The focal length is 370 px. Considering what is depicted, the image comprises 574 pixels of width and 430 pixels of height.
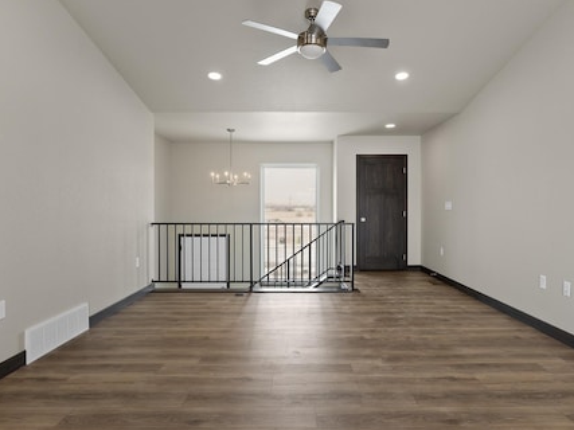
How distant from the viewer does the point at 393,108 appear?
5.25m

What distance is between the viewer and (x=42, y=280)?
3.15 meters

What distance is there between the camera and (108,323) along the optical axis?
401cm

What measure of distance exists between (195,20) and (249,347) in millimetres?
3203

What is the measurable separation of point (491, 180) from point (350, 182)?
2971mm

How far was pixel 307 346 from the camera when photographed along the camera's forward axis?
10.5 ft

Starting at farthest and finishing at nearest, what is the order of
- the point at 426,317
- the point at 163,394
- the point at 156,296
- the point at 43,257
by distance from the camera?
1. the point at 156,296
2. the point at 426,317
3. the point at 43,257
4. the point at 163,394

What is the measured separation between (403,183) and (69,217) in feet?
18.9

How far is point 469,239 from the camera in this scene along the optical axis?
16.7 feet

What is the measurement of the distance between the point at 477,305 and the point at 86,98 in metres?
5.07

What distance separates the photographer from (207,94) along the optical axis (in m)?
4.98

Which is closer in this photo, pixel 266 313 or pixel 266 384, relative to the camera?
pixel 266 384

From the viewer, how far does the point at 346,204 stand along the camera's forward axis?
719 cm

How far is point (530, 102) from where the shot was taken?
3769 mm

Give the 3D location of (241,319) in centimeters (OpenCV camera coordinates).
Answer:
(-50, 116, 405)

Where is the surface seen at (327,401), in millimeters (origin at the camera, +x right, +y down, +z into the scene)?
(254, 1163, 2264)

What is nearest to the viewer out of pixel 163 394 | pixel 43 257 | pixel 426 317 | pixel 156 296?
pixel 163 394

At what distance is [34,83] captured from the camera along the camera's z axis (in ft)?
10.0

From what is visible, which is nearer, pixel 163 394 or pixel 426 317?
pixel 163 394

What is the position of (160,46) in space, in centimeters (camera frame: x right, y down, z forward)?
(-138, -185, 406)

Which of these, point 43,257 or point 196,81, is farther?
point 196,81

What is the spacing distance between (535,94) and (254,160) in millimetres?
5492

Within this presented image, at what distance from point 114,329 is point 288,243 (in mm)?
5116
